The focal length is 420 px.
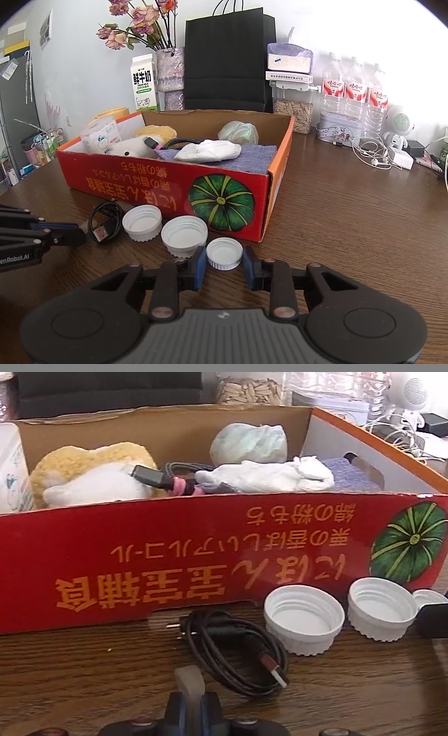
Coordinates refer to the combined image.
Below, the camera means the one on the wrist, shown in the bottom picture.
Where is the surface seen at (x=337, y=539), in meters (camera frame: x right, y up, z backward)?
(0.059, 0.009, -0.214)

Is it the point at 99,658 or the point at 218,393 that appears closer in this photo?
the point at 99,658

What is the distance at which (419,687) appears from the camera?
7.25 inches

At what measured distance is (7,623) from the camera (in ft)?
0.626

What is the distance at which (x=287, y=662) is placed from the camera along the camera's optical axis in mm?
195

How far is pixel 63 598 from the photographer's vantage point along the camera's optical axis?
19.1cm

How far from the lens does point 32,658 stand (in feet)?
0.605

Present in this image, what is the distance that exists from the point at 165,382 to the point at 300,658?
1.463ft

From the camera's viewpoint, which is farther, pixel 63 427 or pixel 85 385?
pixel 85 385

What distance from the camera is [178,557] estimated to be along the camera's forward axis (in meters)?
0.196

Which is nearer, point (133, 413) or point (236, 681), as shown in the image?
point (236, 681)

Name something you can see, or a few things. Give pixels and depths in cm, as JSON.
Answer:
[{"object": "red box", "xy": [141, 564], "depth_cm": 19.3}]

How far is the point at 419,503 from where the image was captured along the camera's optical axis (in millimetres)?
214

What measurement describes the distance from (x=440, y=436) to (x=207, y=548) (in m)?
0.660

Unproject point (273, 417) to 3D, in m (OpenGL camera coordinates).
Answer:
(0.050, 0.138, -0.402)

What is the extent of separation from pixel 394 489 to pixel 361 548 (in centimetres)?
9.7

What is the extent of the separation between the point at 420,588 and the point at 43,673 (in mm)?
232

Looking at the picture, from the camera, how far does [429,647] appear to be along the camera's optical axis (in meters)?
0.210
